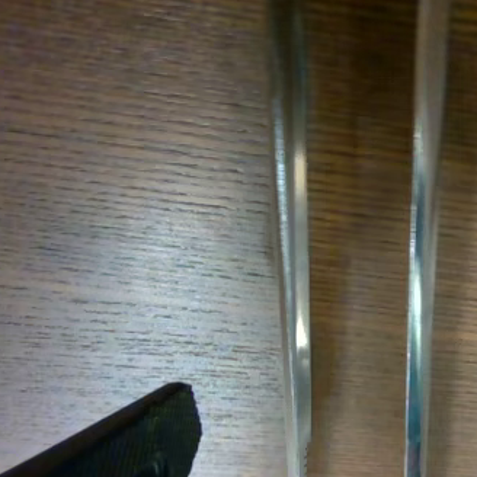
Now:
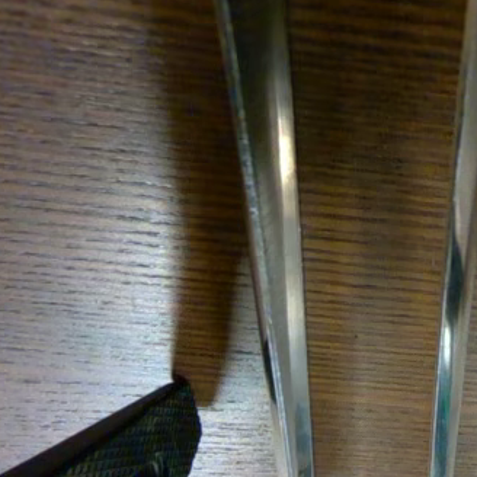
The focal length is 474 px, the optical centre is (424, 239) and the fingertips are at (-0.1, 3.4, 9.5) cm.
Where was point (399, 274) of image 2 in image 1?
[385, 204]
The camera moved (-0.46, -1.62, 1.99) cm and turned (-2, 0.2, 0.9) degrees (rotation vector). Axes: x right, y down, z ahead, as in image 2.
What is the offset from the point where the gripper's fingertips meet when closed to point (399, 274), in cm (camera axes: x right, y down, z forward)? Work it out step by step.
Match in image 1: (385, 204)
Lens distortion: small
Without the rotation = (385, 204) rotated by (2, -0.2, -0.9) degrees = (383, 188)
Parallax in y = 188 - 274 = -86 px
Pixels from centre = 188 - 239 = -51 px
Depth = (focal length * move down - pixels from centre * move ahead) / parallax = (474 * (-1.62) - (-51) * 1.99) / (-86) = (-767.88 - (-101.49)) / (-86) = -666.39 / (-86) = 7.7 cm
Right of the camera = (x - centre x) * depth / focal length = (399 - 424) * 7.7 / 474 = -0.4 cm
Down from the camera = (y - centre y) * depth / focal length = (274 - 239) * 7.7 / 474 = 0.6 cm
Offset = (right, down, depth) - fingertips = (-0.4, 0.6, 7.7) - (-0.1, 3.4, 9.5) = (-0.3, -2.8, -1.8) cm
Between the fingers? no
